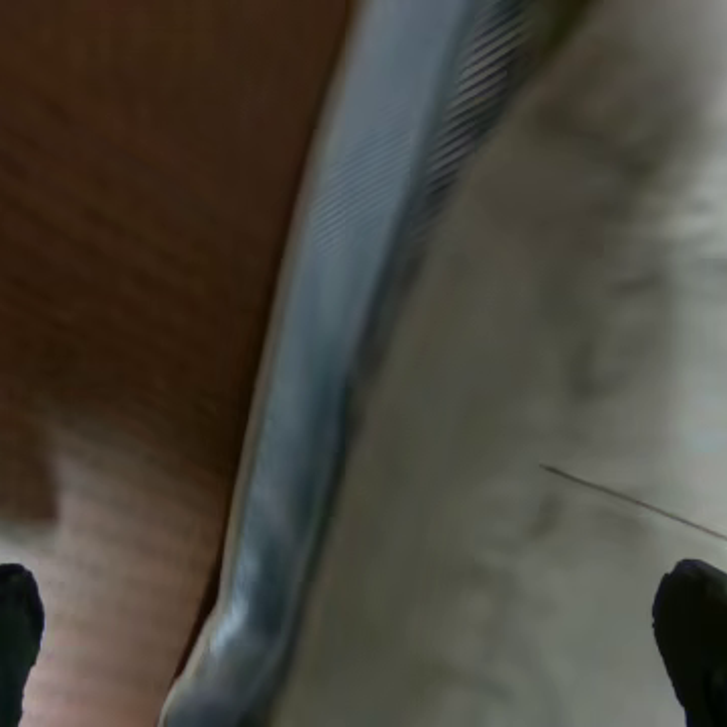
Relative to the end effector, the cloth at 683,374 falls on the right.
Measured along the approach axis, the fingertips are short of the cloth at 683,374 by 0.081 m.
